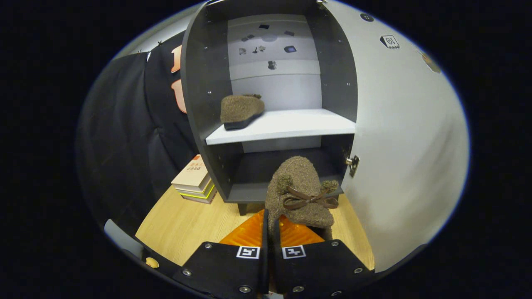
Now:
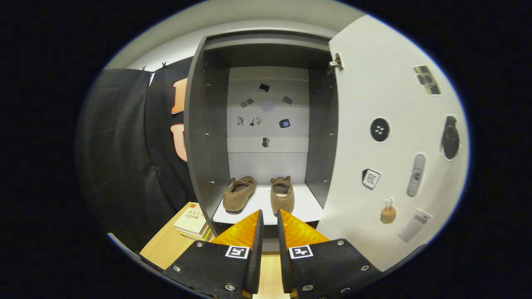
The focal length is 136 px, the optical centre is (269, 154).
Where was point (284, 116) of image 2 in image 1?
[288, 44]
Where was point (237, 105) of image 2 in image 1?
[237, 40]
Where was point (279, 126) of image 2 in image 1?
[284, 51]
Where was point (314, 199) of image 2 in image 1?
[341, 118]
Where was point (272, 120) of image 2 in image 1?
[276, 47]
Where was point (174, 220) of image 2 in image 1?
[175, 178]
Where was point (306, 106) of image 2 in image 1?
[310, 37]
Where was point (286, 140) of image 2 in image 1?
[295, 63]
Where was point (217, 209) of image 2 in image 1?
[214, 130]
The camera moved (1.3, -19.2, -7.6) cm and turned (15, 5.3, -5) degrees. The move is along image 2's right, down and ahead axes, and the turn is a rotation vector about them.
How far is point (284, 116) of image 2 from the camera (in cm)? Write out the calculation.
In image 1: (288, 44)
Lens distortion: too large to triangulate
Depth by eye ≈ 54.9 cm
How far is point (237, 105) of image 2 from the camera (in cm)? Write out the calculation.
In image 1: (237, 40)
Lens distortion: too large to triangulate
Depth by eye ≈ 52.7 cm
